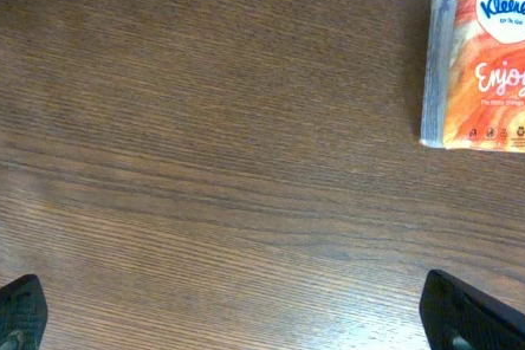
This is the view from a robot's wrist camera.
the yellow printed packet at 493,19 L-R distance from jaws: 11.5 cm right
the yellow printed packet at 493,19 forward offset from the gripper tips along the gripper's pointing direction: 10.7 cm
wrist image vertical delta from the gripper axis to the yellow printed packet at 493,19: 5.3 cm up
